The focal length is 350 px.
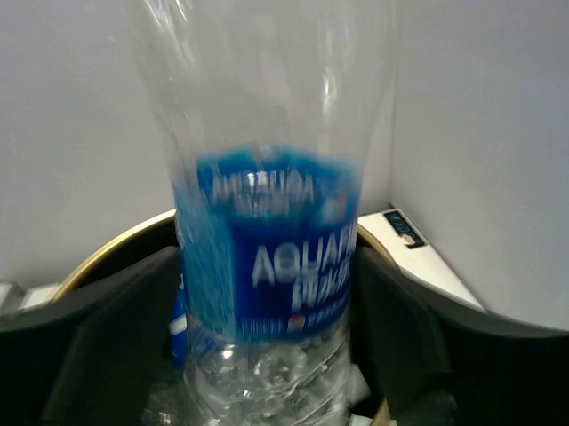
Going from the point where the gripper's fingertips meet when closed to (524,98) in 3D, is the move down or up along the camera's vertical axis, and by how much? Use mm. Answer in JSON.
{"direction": "up", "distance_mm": 136}

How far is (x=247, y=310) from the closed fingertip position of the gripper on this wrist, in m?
0.03

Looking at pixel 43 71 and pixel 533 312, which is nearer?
pixel 533 312

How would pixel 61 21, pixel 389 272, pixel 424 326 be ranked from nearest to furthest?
pixel 424 326 < pixel 389 272 < pixel 61 21

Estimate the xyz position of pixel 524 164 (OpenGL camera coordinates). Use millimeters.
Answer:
(251, 56, -360)

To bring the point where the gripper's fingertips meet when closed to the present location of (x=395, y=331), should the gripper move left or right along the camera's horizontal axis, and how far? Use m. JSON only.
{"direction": "right", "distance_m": 0.040}

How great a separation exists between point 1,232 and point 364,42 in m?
0.66

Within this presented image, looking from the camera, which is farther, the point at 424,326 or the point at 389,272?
the point at 389,272

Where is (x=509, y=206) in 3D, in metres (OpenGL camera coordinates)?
(0.257, 0.014, -0.394)

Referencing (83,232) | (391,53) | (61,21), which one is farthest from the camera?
(83,232)

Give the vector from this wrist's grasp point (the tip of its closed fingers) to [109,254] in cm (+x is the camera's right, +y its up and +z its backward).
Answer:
(-12.2, -1.0, -10.4)

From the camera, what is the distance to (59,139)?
0.51m

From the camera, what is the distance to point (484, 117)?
0.40 meters

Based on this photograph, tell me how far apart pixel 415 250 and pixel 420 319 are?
53.2cm

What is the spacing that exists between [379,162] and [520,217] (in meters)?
0.31

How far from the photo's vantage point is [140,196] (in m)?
0.59

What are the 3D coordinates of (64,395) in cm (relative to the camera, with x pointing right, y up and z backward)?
(-4.7, -3.7, -7.3)

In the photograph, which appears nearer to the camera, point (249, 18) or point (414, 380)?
point (414, 380)

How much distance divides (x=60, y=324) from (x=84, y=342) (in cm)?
1.1

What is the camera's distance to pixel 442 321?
76 millimetres

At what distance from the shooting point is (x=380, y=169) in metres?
0.68

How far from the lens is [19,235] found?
57.8 centimetres

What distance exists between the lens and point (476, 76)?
39.8 cm

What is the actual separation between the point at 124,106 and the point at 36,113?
0.386ft

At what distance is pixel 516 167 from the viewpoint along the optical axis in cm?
37.1

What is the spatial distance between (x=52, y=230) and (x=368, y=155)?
1.882 ft

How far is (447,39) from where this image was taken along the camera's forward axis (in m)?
0.43
